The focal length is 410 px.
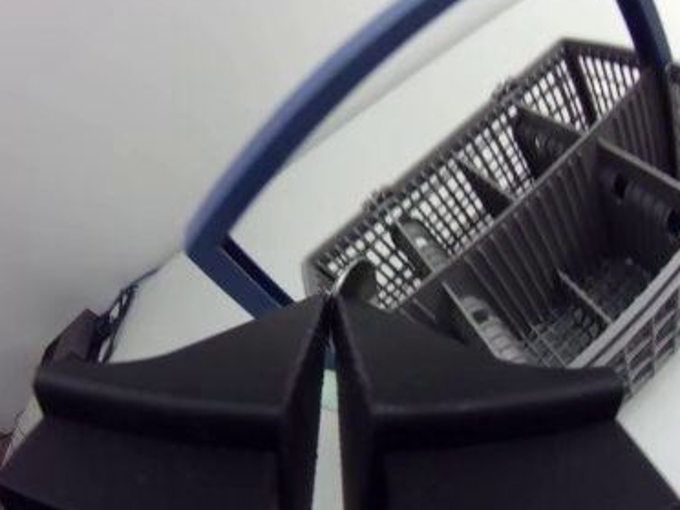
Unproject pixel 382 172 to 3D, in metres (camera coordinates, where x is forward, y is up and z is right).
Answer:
(0.457, 0.092, 0.049)

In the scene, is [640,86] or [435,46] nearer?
[640,86]

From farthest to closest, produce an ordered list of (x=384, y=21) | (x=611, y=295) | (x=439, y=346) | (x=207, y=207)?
(x=611, y=295)
(x=207, y=207)
(x=384, y=21)
(x=439, y=346)

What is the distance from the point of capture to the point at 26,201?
0.60 meters

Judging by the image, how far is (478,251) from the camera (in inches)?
6.78

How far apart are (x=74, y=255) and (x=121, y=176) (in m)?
0.23

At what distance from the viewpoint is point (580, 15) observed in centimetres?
37.9

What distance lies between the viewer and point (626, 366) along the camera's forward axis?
0.13 meters

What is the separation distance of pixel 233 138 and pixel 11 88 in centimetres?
38.8

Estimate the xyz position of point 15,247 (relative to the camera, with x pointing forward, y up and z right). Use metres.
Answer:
(0.664, -0.011, -0.665)

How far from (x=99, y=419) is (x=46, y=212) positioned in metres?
0.78

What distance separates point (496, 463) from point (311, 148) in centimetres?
60.6

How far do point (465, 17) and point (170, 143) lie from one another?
0.49 metres

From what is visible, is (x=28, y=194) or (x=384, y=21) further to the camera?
(x=28, y=194)

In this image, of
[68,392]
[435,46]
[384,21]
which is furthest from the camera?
[435,46]

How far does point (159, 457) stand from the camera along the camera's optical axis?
38 mm

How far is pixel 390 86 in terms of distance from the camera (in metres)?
0.57

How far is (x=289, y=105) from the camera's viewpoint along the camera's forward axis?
4.46 inches

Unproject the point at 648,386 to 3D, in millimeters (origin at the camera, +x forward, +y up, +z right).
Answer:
(176, -80, 170)

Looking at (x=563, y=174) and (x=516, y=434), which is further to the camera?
(x=563, y=174)

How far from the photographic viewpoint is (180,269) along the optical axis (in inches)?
25.95

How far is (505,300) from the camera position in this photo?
0.643 feet

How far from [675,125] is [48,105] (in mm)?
736
